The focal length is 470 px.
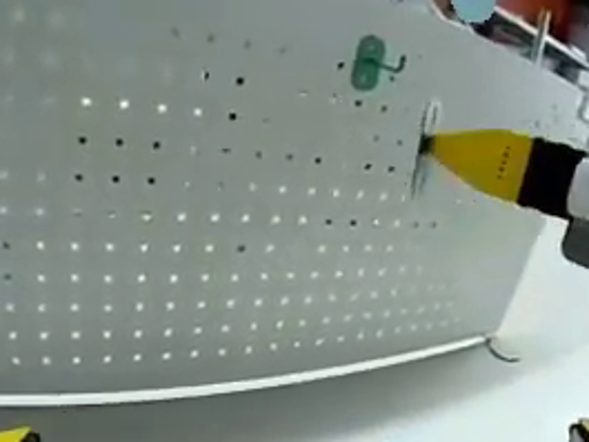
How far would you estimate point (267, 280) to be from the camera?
1.309 ft

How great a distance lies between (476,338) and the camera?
1.996ft

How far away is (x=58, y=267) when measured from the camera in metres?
0.31

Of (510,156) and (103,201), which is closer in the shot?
(510,156)

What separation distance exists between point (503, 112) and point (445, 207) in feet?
0.40

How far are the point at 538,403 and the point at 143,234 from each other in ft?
1.60

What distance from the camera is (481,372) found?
1.781 feet

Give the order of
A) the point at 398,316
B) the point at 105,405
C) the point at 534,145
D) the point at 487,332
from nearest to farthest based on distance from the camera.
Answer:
the point at 534,145
the point at 105,405
the point at 398,316
the point at 487,332

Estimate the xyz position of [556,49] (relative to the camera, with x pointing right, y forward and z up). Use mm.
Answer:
(2263, 3426, 1474)

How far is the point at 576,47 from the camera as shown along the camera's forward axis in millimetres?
3829

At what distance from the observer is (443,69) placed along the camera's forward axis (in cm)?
39.3

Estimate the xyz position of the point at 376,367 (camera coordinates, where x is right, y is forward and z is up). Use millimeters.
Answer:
(94, 518, -169)

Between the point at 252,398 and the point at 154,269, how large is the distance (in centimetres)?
17.0

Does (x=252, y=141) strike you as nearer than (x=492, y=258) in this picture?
Yes

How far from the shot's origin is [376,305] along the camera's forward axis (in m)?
0.48

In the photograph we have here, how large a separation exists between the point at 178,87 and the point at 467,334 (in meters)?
0.49

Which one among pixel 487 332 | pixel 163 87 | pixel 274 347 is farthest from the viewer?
pixel 487 332

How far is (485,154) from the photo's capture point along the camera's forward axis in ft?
0.56

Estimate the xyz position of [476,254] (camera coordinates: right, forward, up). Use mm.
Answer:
(213, 522, -39)

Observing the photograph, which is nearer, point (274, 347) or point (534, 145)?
point (534, 145)

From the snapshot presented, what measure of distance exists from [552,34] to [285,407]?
454.4cm

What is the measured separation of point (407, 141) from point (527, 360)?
395 millimetres

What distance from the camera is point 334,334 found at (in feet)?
1.52
